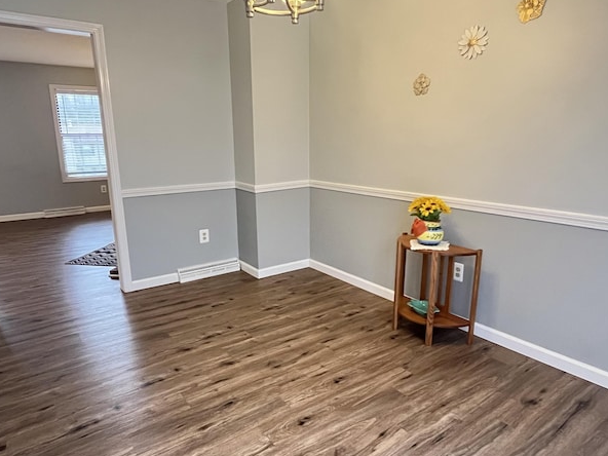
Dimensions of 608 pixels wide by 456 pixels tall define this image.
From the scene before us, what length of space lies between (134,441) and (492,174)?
7.57ft

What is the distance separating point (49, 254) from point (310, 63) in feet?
11.6

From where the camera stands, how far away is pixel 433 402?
1.98 meters

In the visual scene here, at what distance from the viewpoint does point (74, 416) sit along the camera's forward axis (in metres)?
1.90

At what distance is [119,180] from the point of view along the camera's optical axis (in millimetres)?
3194

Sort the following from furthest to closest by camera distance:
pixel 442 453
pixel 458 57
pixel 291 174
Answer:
pixel 291 174 → pixel 458 57 → pixel 442 453

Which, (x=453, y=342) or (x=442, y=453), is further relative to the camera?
(x=453, y=342)

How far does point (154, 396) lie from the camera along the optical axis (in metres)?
2.04

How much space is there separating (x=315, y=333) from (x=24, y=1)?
2.91 m

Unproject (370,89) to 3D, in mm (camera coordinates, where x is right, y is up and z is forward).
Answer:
(495, 1034, 3067)

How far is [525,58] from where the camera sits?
2.16m

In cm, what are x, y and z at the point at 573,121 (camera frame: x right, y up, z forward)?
(133, 52, 202)

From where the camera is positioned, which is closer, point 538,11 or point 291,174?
point 538,11

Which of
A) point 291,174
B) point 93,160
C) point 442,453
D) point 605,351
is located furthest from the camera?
point 93,160

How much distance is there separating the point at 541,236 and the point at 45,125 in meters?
7.03

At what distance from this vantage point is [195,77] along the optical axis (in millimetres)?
3401

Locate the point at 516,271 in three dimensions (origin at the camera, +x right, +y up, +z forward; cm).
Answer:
(123, -25, 237)

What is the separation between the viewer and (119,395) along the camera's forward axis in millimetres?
2056

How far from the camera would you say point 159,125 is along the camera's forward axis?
3300mm

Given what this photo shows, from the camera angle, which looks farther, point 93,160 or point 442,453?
point 93,160

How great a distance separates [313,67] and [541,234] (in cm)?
227

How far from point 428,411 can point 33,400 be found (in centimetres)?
195

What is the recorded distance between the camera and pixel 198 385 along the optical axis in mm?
2132
